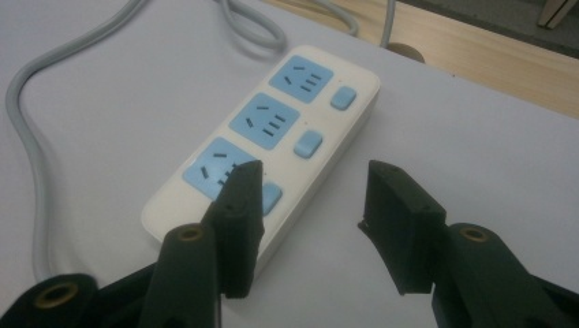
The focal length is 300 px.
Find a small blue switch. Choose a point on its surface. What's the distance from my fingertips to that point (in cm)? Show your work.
Where the fingertips would meet: pixel (312, 181), depth ≈ 11.2 cm
Small blue switch: pixel (307, 144), depth ≈ 17.7 cm
Forward = object depth − fingertip depth = 17.7 − 11.2 = 6.5 cm
Right of the fingertips ≈ 0.2 cm
Down from the fingertips ≈ -1.8 cm
Distance = √(forward² + right² + down²) = √(6.5² + 0.2² + (-1.8)²) = 6.7 cm
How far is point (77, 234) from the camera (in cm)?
18.8
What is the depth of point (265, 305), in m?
0.165
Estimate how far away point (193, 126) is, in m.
0.224
